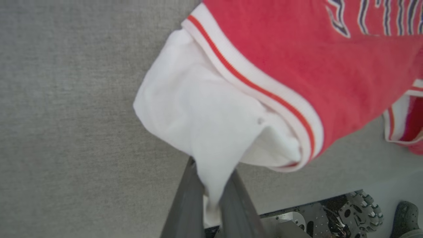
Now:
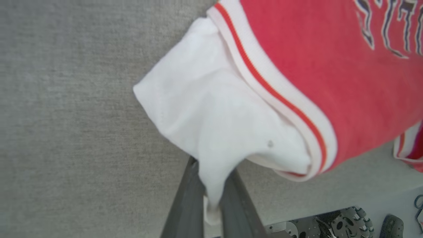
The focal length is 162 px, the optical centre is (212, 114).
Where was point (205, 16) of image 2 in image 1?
[180, 27]
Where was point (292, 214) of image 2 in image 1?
[286, 202]
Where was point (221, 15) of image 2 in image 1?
[194, 25]
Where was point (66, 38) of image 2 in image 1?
[64, 58]
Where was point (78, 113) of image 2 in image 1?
[80, 120]
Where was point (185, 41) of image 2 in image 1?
[164, 50]
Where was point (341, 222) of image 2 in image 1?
[348, 210]
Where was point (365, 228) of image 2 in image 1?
[373, 215]
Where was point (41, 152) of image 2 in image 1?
[52, 156]
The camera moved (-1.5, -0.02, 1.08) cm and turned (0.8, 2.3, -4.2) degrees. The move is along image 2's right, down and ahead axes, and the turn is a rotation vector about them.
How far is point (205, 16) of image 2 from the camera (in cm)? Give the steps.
Match in image 1: (180, 27)
Lens distortion: small
Corrected for the turn = (180, 27) rotated by (-0.8, -2.3, 4.2) degrees = (180, 27)
Parallax in x = 180 − 205 = -25 px
Pixels from centre = 180 − 212 = -32 px
Depth = (focal length × move right − pixels from centre × move ahead) / parallax = (162 × (-1.5) − (-32) × 1.08) / (-25) = (-243 − (-34.56)) / (-25) = -208.44 / (-25) = 8.3 cm
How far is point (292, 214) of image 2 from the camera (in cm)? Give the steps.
Match in image 1: (286, 202)
Lens distortion: small
Corrected for the turn = (286, 202) rotated by (-0.8, -2.3, 4.2) degrees = (272, 208)
Parallax in x = 272 − 292 = -20 px
Pixels from centre = 272 − 212 = 60 px
Depth = (focal length × move right − pixels from centre × move ahead) / parallax = (162 × (-1.5) − 60 × 1.08) / (-20) = (-243 − 64.8) / (-20) = -307.8 / (-20) = 15.4 cm
